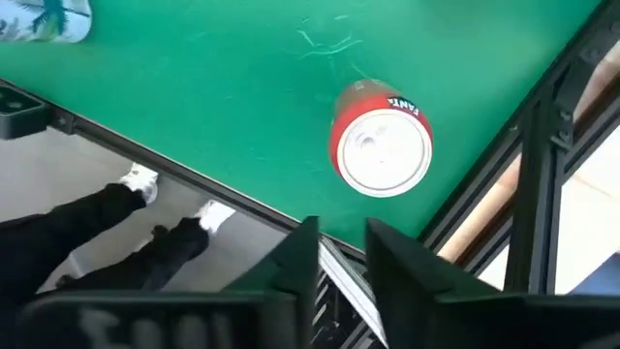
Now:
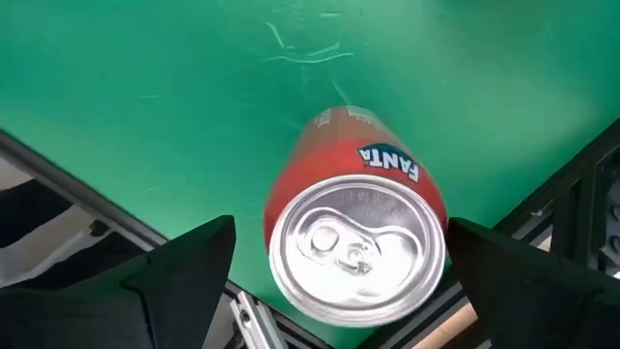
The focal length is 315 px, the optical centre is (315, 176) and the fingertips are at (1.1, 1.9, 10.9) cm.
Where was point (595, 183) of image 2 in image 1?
[548, 98]
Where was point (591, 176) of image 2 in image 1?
[546, 94]
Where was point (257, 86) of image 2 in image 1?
[299, 75]
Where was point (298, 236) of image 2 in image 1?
[355, 148]
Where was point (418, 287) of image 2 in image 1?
[421, 167]
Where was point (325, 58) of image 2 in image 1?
[343, 47]
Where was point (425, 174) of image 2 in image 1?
[421, 111]
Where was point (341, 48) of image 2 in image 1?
[353, 38]
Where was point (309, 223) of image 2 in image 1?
[359, 140]
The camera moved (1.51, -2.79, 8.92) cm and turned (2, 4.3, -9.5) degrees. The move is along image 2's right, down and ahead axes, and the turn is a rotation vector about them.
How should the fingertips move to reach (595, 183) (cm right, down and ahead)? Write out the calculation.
In image 1: (548, 98)
Lens distortion: small
With the camera's turn undone = (548, 98) rotated by (-2, -4.3, 9.5) degrees = (520, 148)
Parallax in x = 520 − 595 = -75 px
Pixels from centre = 520 − 315 = 205 px
Depth = (focal length × move right − pixels from centre × move ahead) ÷ parallax = (315 × 1.51 − 205 × 8.92) ÷ (-75) = (475.65 − 1828.6) ÷ (-75) = -1352.95 ÷ (-75) = 18.0 cm
Right of the camera ≈ 16.2 cm
Down from the camera ≈ 0.4 cm
From the fingertips = (right, down, depth) − fingertips = (16.2, 0.4, 18.0) − (1.1, 1.9, 10.9) = (15.1, -1.5, 7.1) cm
Would the fingertips close on that exact spot? no
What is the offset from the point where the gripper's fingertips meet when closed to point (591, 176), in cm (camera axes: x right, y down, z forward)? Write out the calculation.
In image 1: (546, 94)
Lens distortion: small
With the camera's turn undone = (546, 94) rotated by (-2, -4.3, 9.5) degrees = (519, 144)
Parallax in x = 519 − 591 = -72 px
Pixels from centre = 519 − 315 = 204 px
Depth = (focal length × move right − pixels from centre × move ahead) ÷ parallax = (315 × 1.51 − 204 × 8.92) ÷ (-72) = (475.65 − 1819.68) ÷ (-72) = -1344.03 ÷ (-72) = 18.7 cm
Right of the camera ≈ 16.6 cm
Down from the camera ≈ 0.0 cm
From the fingertips = (right, down, depth) − fingertips = (16.6, 0.0, 18.7) − (1.1, 1.9, 10.9) = (15.5, -1.9, 7.8) cm
Would the fingertips close on that exact spot? no
